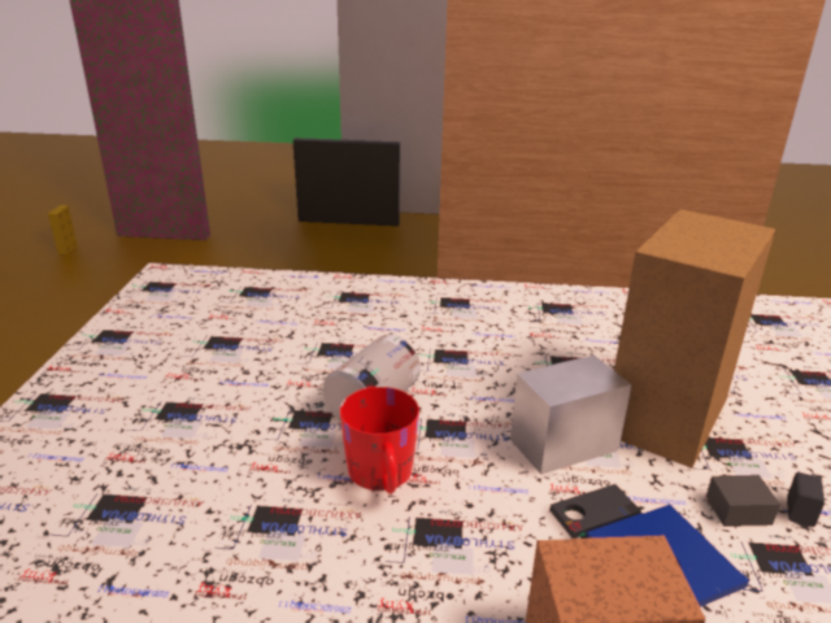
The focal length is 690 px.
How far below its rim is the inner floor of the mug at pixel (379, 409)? About 77 millimeters
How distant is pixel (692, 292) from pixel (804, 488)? About 223 millimeters
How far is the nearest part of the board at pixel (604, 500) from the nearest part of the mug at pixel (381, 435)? About 148 millimeters
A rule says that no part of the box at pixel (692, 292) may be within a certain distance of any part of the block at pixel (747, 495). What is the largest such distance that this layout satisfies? About 42 millimeters
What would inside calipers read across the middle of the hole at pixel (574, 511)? About 21 millimeters
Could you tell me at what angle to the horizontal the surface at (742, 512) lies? About 88°
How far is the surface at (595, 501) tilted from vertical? About 90°
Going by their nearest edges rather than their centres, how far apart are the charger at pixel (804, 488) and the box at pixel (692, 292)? About 93 millimeters
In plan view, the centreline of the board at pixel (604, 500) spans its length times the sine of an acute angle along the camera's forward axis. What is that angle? About 23°
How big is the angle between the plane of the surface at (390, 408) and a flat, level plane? About 86°
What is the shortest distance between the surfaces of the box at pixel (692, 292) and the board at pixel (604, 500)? About 82 millimeters
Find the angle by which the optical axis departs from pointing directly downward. About 62°
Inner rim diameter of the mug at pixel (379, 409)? About 81 millimeters
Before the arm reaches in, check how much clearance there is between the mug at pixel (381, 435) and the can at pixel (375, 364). About 18 millimeters
